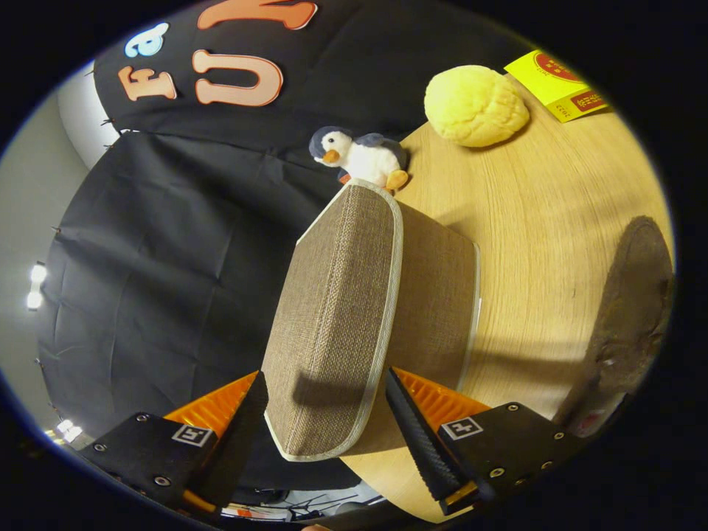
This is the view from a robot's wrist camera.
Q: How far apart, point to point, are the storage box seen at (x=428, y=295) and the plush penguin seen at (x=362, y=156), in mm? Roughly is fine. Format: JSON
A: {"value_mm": 363}
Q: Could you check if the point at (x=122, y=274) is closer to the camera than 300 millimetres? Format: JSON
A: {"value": false}
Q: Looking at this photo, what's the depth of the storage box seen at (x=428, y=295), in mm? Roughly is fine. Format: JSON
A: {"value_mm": 210}
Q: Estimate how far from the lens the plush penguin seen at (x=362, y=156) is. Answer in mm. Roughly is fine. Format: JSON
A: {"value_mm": 439}
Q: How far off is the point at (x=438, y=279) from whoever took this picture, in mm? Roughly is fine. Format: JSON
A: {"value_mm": 220}
